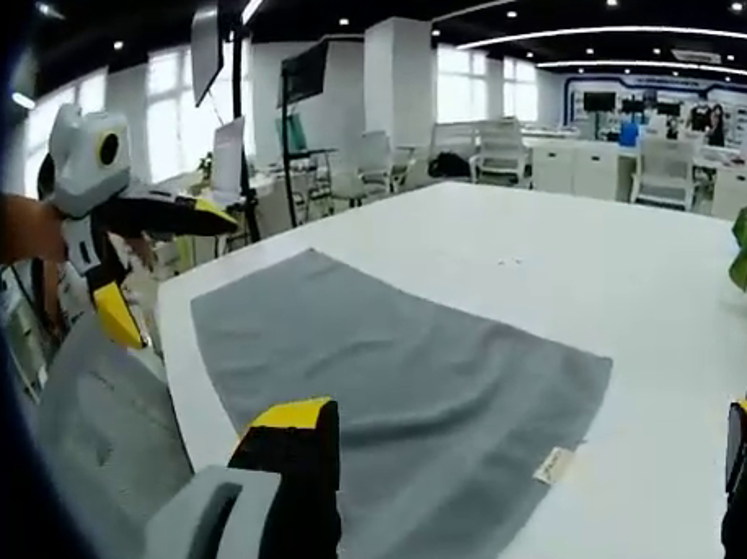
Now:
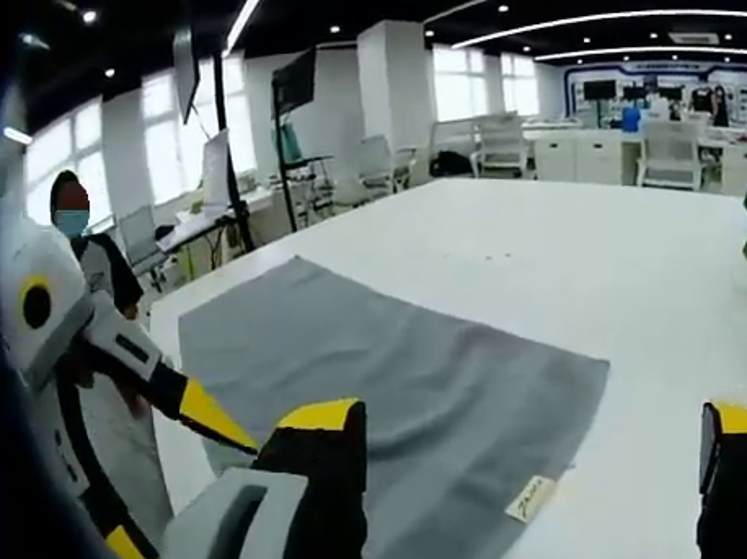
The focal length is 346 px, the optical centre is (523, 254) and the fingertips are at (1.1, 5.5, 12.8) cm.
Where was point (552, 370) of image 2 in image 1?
[564, 364]
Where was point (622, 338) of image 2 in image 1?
[622, 340]
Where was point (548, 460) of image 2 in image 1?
[565, 436]
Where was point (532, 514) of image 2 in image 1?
[555, 478]
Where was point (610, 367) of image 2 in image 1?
[612, 363]
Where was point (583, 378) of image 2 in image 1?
[589, 372]
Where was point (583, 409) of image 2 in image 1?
[591, 397]
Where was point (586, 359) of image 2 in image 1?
[592, 356]
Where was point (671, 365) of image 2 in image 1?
[664, 365]
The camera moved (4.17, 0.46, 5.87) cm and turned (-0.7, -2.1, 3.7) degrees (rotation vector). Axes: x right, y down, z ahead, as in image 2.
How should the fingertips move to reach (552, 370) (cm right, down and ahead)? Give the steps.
Same point in image 1: (564, 364)
Lens distortion: small
With the camera's turn undone = (564, 364) rotated by (0.7, 2.1, -3.7) degrees = (584, 357)
Shift in x = 584 − 552 = 32 px
Pixels from centre = 584 − 523 = 61 px
Depth = (focal length × move right − pixels from centre × move ahead) ÷ shift = (346 × 4.17 − 61 × 5.87) ÷ 32 = (1442.82 − 358.07) ÷ 32 = 1084.75 ÷ 32 = 33.9 cm
Right of the camera ≈ 2.9 cm
Down from the camera ≈ 11.8 cm
Offset = (right, down, depth) − fingertips = (2.9, 11.8, 33.9) − (1.1, 5.5, 12.8) = (1.8, 6.3, 21.1) cm
Is that point where the fingertips would close? no
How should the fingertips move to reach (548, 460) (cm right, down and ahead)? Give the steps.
Same point in image 1: (565, 436)
Lens distortion: too large to triangulate
Depth ≈ 23.1 cm
Right of the camera ≈ 1.9 cm
Down from the camera ≈ 15.8 cm
Offset = (right, down, depth) − fingertips = (1.9, 15.8, 23.1) − (1.1, 5.5, 12.8) = (0.8, 10.3, 10.3) cm
Is that point where the fingertips would close? no
